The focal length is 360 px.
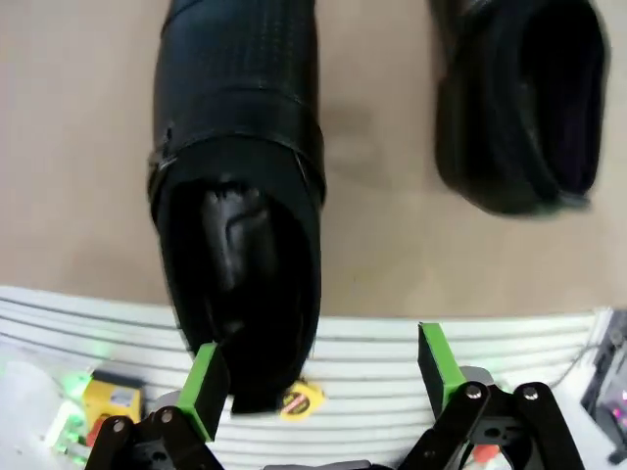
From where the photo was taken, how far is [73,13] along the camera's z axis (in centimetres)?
16.3

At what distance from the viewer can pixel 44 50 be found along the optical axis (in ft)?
0.547

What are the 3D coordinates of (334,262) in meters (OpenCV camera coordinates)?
(0.012, 0.014, 0.236)

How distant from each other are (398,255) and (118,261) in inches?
7.59

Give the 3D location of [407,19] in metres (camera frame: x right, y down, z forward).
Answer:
(0.059, -0.144, 0.194)

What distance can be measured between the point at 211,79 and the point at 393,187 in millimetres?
135

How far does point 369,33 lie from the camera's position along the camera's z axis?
7.68 inches

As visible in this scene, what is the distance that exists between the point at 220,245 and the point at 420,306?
172mm

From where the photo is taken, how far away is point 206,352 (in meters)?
0.121

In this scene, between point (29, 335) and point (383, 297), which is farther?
point (29, 335)

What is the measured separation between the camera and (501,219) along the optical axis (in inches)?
9.50

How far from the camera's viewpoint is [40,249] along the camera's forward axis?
8.12 inches

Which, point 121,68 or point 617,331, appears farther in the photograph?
point 617,331

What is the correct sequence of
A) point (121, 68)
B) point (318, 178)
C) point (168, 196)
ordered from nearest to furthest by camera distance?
point (168, 196) → point (318, 178) → point (121, 68)

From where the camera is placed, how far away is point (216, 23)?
140mm

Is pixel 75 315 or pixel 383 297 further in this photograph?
pixel 75 315

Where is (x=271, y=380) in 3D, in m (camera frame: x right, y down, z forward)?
(-0.020, 0.063, 0.152)

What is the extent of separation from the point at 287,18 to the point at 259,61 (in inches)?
1.31

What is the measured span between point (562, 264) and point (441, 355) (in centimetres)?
23.1

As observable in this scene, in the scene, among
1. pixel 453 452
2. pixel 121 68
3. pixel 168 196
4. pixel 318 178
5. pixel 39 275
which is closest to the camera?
pixel 453 452

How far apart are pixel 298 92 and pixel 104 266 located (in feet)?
0.583

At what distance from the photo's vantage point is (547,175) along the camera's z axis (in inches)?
5.45

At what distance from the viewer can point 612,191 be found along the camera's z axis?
24.9cm
